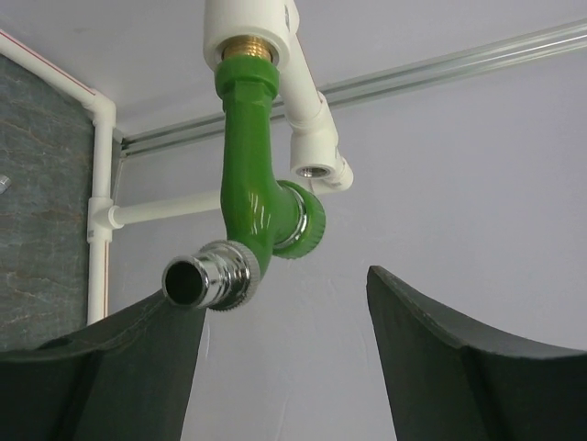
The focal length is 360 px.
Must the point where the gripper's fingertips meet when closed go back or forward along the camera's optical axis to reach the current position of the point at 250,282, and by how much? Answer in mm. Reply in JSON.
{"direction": "back", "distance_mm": 29}

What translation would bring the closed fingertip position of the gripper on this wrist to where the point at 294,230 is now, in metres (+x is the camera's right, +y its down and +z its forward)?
(0.003, -0.017, 0.013)

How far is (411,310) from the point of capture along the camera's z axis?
0.09 metres

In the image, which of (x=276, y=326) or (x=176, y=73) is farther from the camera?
(x=176, y=73)

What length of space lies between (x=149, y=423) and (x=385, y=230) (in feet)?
1.42

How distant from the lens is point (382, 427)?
396mm

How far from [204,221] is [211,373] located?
0.746 ft

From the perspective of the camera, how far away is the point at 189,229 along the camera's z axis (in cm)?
57.8

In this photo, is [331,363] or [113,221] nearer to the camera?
[331,363]

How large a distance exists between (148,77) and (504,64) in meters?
0.54

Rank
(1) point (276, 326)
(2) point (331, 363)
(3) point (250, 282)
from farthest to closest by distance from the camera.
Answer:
(1) point (276, 326) > (2) point (331, 363) > (3) point (250, 282)

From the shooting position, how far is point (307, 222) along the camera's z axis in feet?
0.55

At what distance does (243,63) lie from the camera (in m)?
0.14

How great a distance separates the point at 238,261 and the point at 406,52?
20.68 inches

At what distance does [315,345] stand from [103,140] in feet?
1.47

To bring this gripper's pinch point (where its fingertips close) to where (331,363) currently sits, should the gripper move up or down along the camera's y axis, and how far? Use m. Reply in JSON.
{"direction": "down", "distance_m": 0.153}

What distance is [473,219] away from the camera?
17.95 inches

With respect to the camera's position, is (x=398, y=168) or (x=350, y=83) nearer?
(x=398, y=168)

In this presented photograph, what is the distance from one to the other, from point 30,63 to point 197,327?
513 mm

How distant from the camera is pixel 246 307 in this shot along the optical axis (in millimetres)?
500

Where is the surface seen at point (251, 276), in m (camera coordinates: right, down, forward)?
(-0.013, 0.018, 0.121)

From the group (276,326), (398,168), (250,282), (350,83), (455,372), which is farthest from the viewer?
(350,83)

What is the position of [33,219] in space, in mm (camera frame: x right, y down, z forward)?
(-328, -3, 450)

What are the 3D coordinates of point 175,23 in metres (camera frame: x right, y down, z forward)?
(-0.154, -0.262, 0.470)

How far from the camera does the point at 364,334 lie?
441mm

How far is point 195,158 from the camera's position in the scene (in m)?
0.63

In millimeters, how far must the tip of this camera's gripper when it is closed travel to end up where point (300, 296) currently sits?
345
